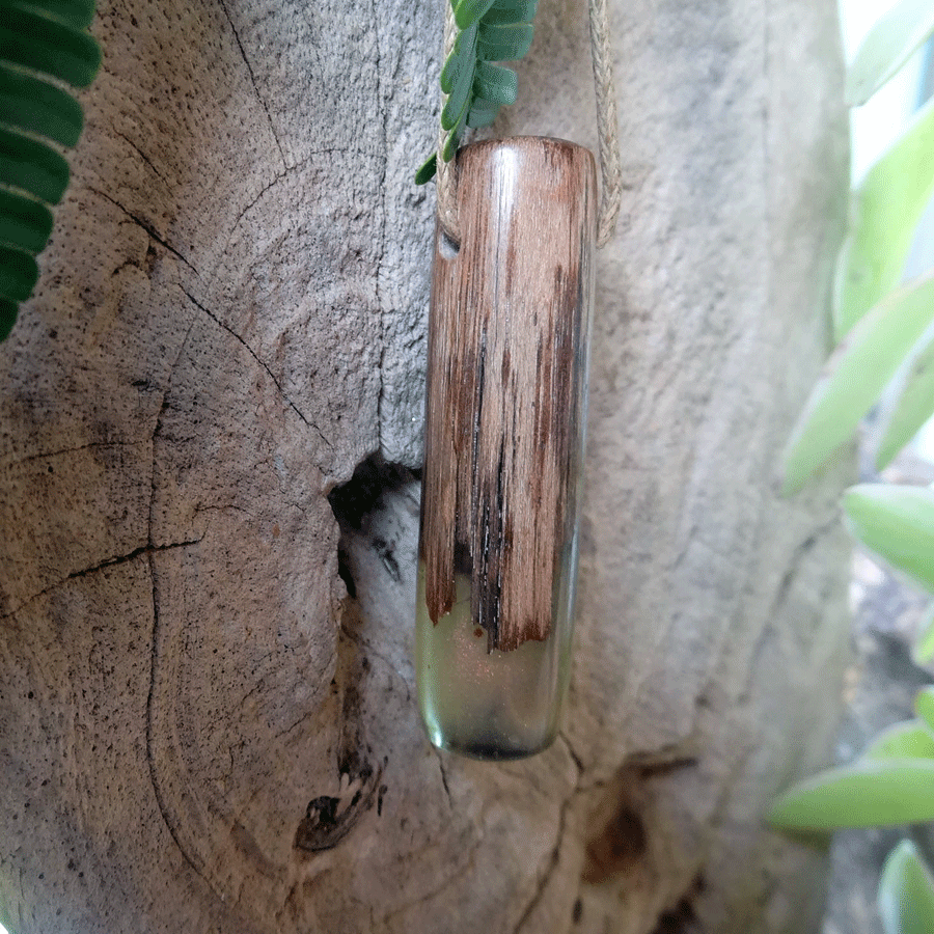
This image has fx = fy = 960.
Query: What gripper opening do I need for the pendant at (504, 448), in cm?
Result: Approximately 1.3 cm
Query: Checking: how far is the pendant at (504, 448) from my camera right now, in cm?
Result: Approximately 7.7 cm
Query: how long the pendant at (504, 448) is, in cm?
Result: Approximately 5.0 cm
